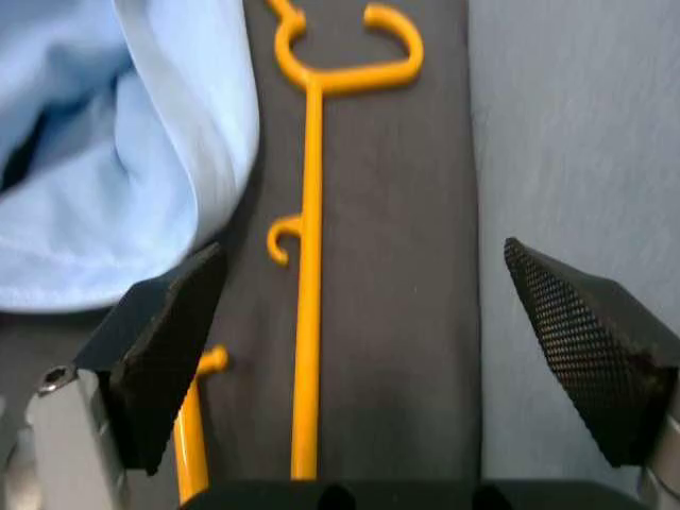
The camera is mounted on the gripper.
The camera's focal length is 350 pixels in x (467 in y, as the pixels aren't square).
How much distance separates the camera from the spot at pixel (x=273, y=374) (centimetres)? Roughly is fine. ~19 centimeters
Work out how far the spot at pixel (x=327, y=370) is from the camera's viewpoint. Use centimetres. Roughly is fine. ~19 centimeters
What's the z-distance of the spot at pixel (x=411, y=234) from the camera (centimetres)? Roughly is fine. ~23 centimeters
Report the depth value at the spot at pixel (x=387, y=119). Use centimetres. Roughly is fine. ~25 centimeters
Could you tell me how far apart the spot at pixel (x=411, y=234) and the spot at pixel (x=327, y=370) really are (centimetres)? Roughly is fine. ~9 centimeters
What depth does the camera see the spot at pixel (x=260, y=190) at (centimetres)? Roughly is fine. ~23 centimeters
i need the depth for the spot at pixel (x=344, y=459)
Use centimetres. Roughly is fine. ~18 centimeters
